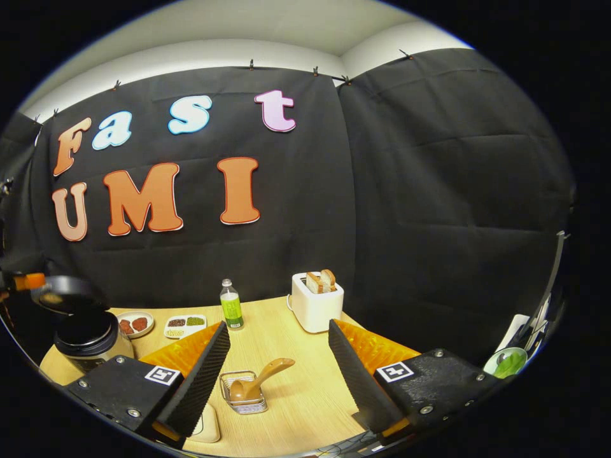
What's the camera-distance offset of the spot at x=372, y=104 beyond the white toaster at x=316, y=300?
10 inches
Find the distance between the small plate at x=135, y=324 and the camera.
18 inches
I'd like to know the distance between the spot at x=301, y=116 and the green bottle at x=231, y=306.
37 inches
So how far away from us is the spot at x=164, y=326 in this picture?
20 inches
The green bottle at x=231, y=306 or the spot at x=301, y=116, farther from camera?
The spot at x=301, y=116
